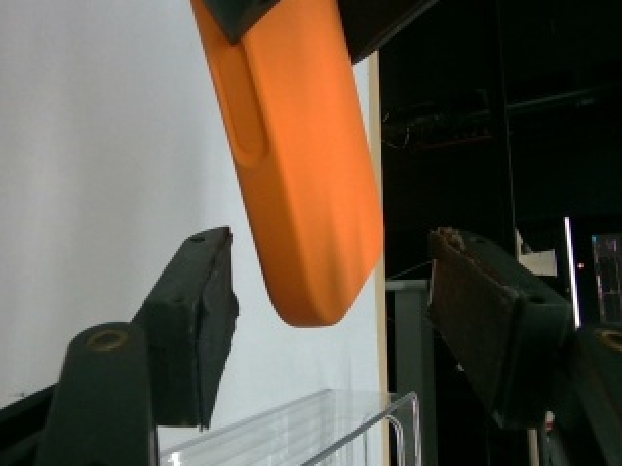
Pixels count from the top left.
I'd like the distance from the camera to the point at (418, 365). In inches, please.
68.0 inches
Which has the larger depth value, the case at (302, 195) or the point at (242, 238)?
the point at (242, 238)
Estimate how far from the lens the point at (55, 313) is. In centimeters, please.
17.6 centimeters
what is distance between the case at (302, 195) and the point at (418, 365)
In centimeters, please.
176.7 centimeters
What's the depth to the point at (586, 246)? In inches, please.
59.1 inches
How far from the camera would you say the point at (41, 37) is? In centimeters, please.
18.2 centimeters
